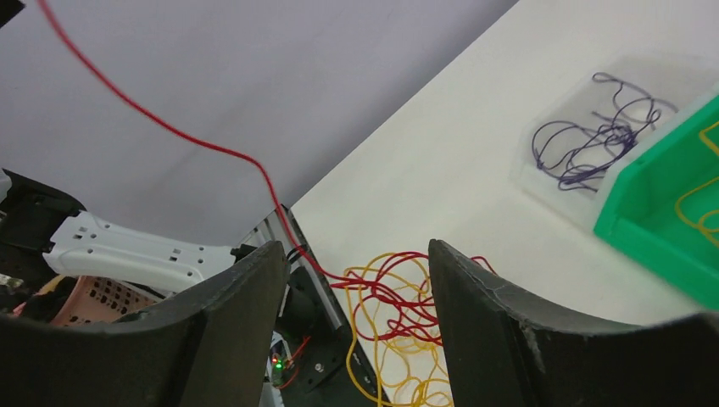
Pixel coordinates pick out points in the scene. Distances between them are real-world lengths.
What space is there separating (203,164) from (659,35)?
2.408ft

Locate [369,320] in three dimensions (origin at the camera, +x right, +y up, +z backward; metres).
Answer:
(0.015, -0.148, -0.472)

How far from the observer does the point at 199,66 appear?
61.0 centimetres

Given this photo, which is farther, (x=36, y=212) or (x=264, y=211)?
(x=264, y=211)

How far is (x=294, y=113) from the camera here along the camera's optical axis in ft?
2.326

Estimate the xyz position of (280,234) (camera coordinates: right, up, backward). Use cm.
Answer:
(-15.0, -5.8, -71.2)

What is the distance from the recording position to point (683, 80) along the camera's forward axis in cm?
36.1

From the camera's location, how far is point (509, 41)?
0.665 m

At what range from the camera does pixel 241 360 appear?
9.6 cm

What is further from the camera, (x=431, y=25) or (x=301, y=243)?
(x=431, y=25)

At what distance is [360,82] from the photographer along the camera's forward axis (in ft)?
2.401

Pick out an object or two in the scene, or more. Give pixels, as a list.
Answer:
- clear tray [543,183]

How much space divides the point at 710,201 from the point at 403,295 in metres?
0.317

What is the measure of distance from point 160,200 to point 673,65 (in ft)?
2.514

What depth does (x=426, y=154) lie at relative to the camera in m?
0.607

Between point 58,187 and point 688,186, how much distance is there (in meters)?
0.856

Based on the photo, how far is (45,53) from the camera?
52.7 centimetres

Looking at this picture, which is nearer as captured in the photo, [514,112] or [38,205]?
[38,205]
